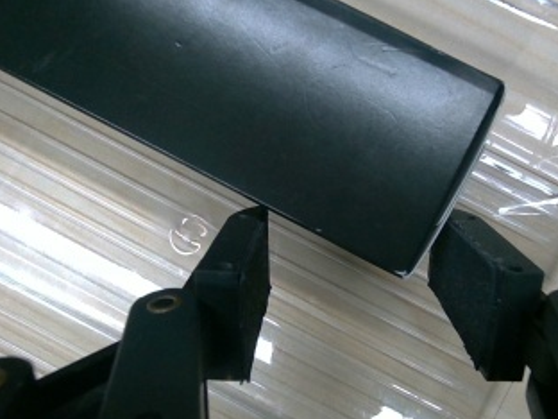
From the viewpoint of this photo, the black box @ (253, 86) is 0.083 m away.
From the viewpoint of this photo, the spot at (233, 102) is 0.084 m away.
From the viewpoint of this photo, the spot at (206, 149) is 0.086 m away.
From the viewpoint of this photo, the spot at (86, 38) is 0.089 m away.
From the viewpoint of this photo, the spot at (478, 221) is 0.088 m away.
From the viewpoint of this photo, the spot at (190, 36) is 0.085 m away.
